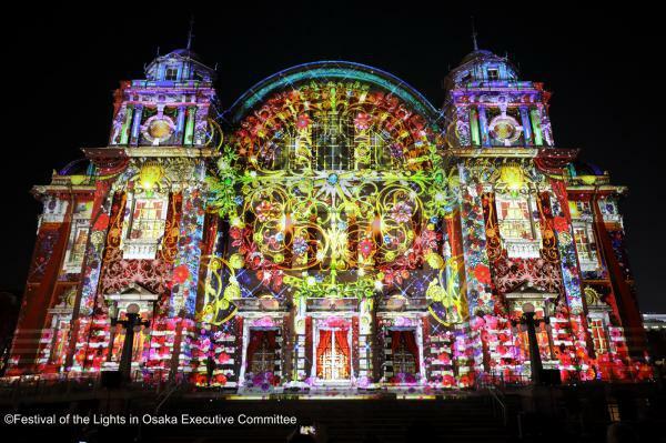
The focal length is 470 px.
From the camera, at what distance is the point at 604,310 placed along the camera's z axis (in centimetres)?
2308

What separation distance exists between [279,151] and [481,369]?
48.1ft

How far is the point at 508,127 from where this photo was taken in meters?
23.5

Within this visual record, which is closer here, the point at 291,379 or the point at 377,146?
the point at 291,379

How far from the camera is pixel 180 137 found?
2308cm

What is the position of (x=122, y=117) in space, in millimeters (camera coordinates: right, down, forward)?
(-10581, -5249, 23578)

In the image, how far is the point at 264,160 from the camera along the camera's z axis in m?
24.9

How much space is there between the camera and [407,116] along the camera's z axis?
83.3ft

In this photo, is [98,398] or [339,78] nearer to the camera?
[98,398]

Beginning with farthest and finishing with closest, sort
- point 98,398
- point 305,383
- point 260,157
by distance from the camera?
point 260,157 → point 305,383 → point 98,398

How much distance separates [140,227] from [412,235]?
1305cm

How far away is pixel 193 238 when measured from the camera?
21453 mm

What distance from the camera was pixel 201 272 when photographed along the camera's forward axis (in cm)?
2188

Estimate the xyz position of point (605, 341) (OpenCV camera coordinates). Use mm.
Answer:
(13199, 5806, 22703)

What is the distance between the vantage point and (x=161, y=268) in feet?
69.1

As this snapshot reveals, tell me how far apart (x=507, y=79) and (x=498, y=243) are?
29.9ft

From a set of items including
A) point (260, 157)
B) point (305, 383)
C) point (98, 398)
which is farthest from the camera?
point (260, 157)

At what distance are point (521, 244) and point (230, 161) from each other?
48.8 feet

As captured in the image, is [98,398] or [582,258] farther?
[582,258]

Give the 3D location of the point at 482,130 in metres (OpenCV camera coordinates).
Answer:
(7.45, -4.54, 23.38)

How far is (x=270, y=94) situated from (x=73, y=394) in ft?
57.4

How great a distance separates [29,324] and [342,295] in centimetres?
1532

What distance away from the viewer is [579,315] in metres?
20.5
